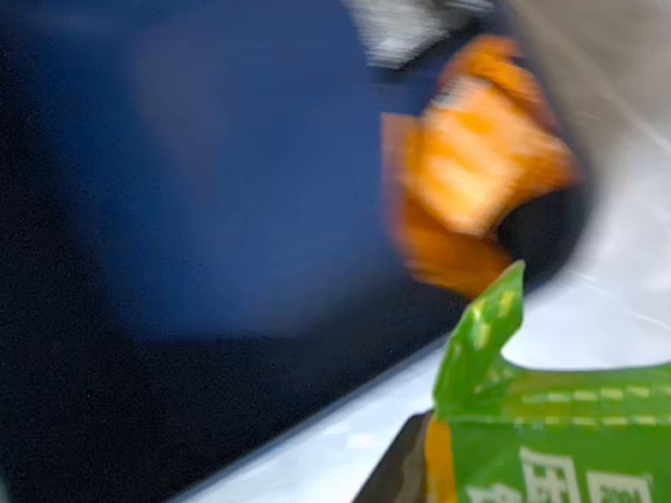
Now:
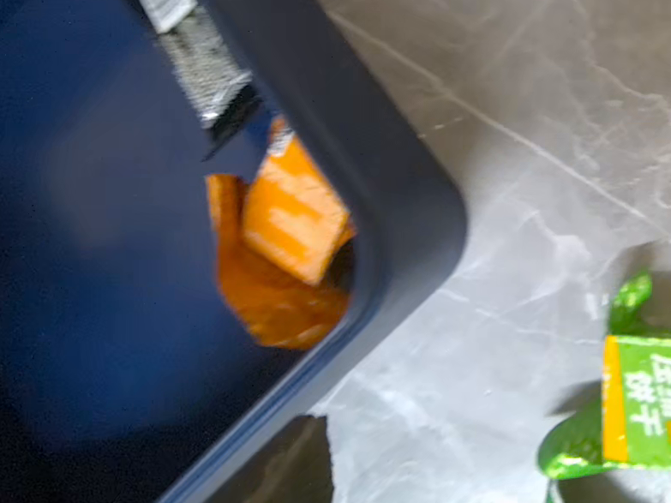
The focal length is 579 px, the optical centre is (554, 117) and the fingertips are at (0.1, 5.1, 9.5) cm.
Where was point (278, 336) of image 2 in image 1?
[435, 275]
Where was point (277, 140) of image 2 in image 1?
[445, 93]
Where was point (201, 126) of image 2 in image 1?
[367, 64]
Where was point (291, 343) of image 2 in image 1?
[450, 284]
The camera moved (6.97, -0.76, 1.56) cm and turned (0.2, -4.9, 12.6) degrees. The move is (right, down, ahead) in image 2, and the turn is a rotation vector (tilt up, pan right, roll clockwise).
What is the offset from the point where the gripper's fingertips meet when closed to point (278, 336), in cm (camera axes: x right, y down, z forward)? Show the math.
In image 1: (435, 275)
Lens distortion: small
Without the rotation = (435, 275) rotated by (-0.2, 4.9, -12.6) degrees = (522, 292)
Shift in x = 522 - 278 = 244 px
Pixels from centre = 522 - 554 = -32 px
Depth = (focal length × move right - pixels from centre × move ahead) / shift = (579 × 6.97 - (-32) × 1.56) / 244 = (4035.63 - (-49.92)) / 244 = 4085.55 / 244 = 16.7 cm
Right of the camera ≈ -8.1 cm
Down from the camera ≈ 5.9 cm
From the fingertips = (right, down, depth) - fingertips = (-8.1, 5.9, 16.7) - (0.1, 5.1, 9.5) = (-8.2, 0.8, 7.2) cm
Between the fingers? no
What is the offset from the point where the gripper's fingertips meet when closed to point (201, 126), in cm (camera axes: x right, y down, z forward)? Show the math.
In image 1: (367, 64)
Lens distortion: small
Without the rotation = (367, 64) rotated by (-0.2, 4.9, -12.6) degrees = (413, 103)
Shift in x = 413 - 201 = 212 px
Pixels from centre = 413 - 554 = -141 px
Depth = (focal length × move right - pixels from centre × move ahead) / shift = (579 × 6.97 - (-141) × 1.56) / 212 = (4035.63 - (-219.96)) / 212 = 4255.59 / 212 = 20.1 cm
Right of the camera = (x - centre x) × depth / focal length = (201 - 554) × 20.1 / 579 = -12.3 cm
Down from the camera = (y - centre y) × depth / focal length = (126 - 117) × 20.1 / 579 = 0.3 cm
From the fingertips = (right, down, depth) - fingertips = (-12.3, 0.3, 20.1) - (0.1, 5.1, 9.5) = (-12.4, -4.8, 10.6) cm
Between the fingers? no
